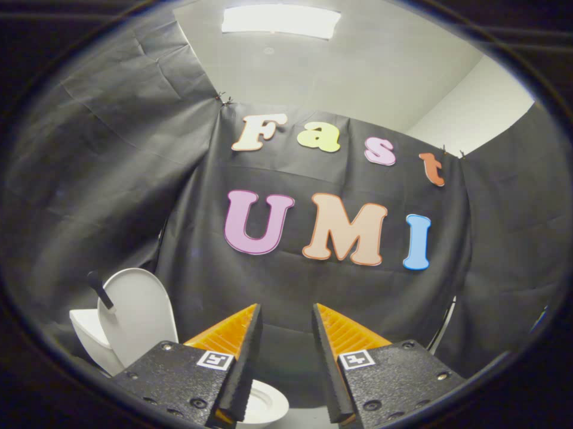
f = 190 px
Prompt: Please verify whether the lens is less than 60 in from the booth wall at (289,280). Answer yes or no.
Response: Yes

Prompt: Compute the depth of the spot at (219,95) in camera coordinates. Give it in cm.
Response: 109.4 cm

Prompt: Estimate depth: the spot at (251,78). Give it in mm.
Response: 1869 mm

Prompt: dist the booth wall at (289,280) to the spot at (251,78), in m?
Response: 2.683 m

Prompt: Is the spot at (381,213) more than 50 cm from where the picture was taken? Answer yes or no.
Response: Yes

